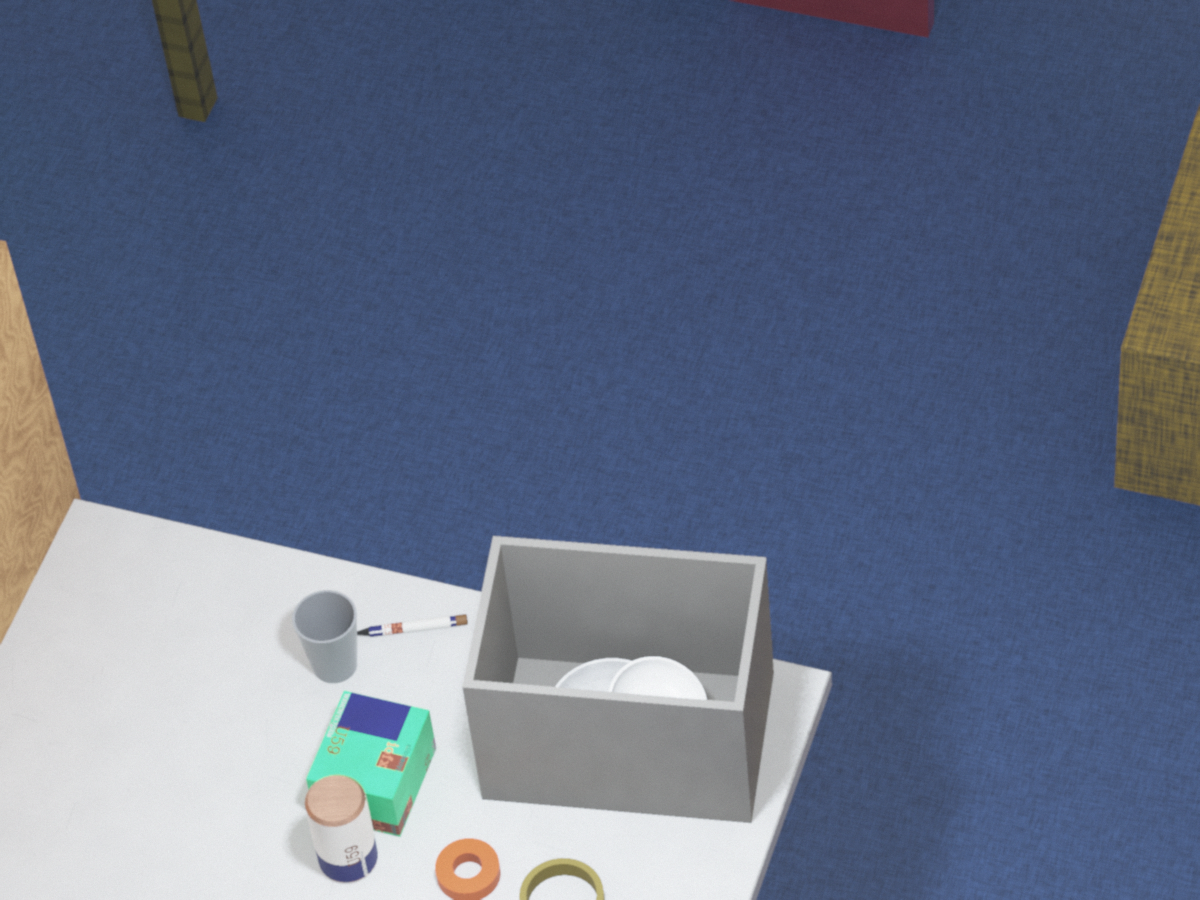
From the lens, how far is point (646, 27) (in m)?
5.95

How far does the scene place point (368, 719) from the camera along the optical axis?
436.5cm

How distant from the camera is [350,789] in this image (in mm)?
4258

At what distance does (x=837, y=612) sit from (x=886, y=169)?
787 millimetres

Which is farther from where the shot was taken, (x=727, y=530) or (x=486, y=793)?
(x=727, y=530)

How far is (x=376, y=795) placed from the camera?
4.30 metres

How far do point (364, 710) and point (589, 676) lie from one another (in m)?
0.26

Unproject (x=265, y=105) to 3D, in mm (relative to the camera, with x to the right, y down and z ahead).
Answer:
(-497, -512, 5905)

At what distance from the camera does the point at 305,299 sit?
566.7 cm

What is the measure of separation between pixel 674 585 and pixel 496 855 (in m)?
0.35

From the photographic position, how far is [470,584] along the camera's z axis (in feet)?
17.51

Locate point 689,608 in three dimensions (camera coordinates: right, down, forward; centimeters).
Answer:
(9.8, 17.4, 436.5)

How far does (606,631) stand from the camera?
442.5 centimetres

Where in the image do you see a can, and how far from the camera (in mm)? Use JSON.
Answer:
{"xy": [341, 828], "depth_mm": 4240}

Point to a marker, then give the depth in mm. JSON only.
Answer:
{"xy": [414, 625], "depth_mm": 4520}

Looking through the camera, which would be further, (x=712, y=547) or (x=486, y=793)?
(x=712, y=547)

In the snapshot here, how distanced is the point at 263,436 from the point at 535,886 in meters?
1.37

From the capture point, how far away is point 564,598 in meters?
4.39

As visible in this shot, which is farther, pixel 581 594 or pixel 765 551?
pixel 765 551
